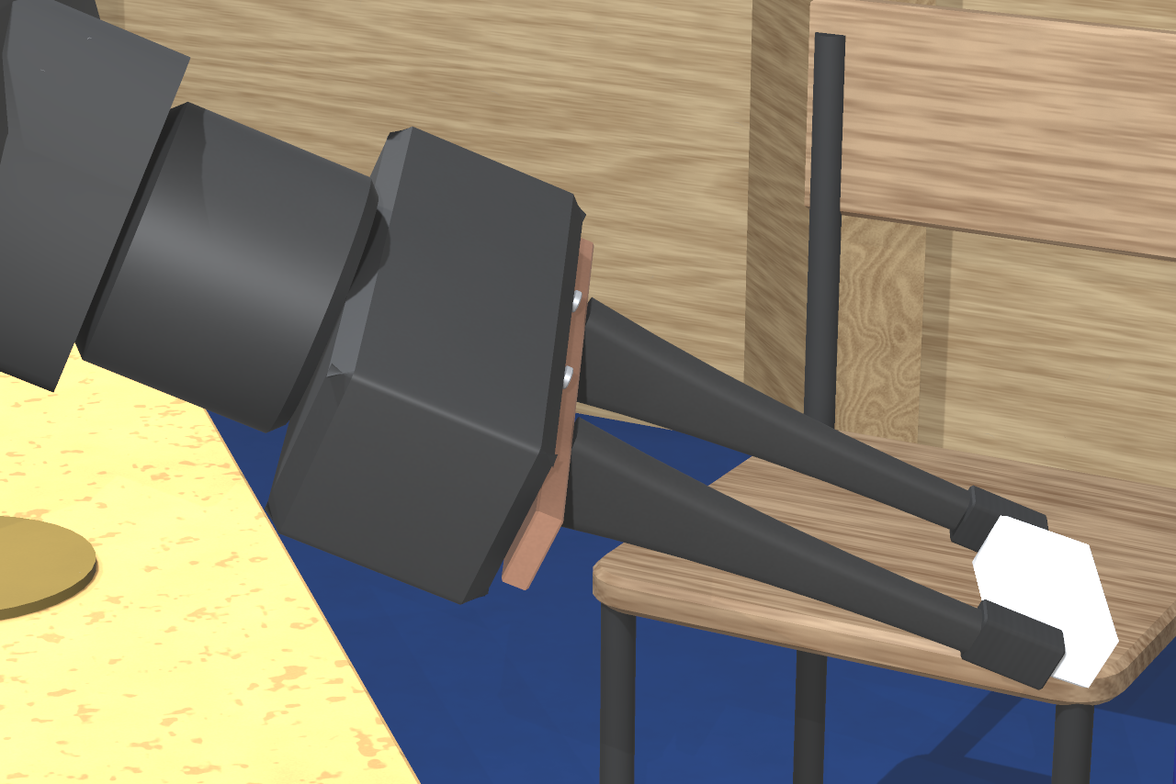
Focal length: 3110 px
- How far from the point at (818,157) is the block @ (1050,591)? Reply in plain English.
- 6.6 ft
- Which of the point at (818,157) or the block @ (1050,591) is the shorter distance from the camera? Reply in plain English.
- The block @ (1050,591), I think.
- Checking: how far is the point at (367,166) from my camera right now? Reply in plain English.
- 14.1 ft from the camera.
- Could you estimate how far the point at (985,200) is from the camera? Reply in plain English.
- Close to 8.6 ft.
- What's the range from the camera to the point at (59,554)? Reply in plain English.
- It's roughly 3.7 ft from the lens.
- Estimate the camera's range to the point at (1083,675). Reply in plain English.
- Looks like 2.3 ft.
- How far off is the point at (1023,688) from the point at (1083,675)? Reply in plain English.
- Looks like 5.3 ft.
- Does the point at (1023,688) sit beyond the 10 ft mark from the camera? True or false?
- false
